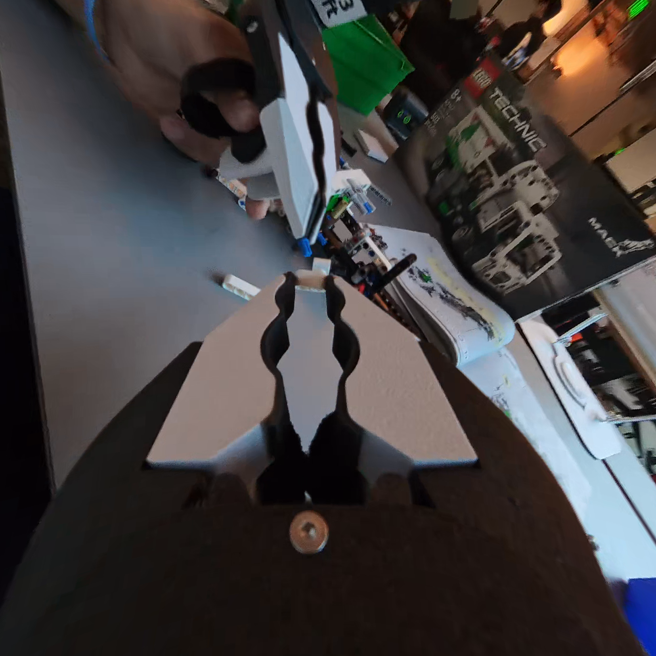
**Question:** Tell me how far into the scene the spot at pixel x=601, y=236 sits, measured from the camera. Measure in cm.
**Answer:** I'd estimate 37.9 cm.

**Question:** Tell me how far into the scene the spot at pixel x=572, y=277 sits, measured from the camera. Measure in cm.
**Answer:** I'd estimate 40.2 cm.

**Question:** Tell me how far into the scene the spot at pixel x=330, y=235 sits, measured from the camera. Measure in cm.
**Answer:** I'd estimate 26.0 cm.

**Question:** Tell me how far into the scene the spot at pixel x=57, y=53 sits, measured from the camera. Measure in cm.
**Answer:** I'd estimate 20.9 cm.

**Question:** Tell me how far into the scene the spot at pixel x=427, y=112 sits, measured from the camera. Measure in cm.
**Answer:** I'd estimate 65.9 cm.

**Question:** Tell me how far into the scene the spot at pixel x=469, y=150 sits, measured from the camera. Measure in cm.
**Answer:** I'd estimate 47.2 cm.

